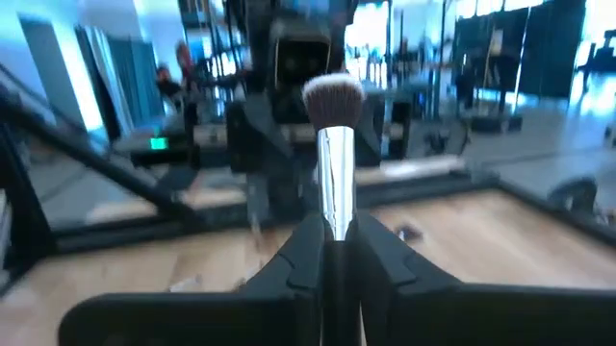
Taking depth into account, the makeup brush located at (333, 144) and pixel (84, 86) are 506.8cm apart.
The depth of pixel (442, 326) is 4.6cm.
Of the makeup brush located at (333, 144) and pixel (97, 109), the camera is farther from pixel (97, 109).
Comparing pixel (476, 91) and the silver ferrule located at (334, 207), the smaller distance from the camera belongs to the silver ferrule located at (334, 207).
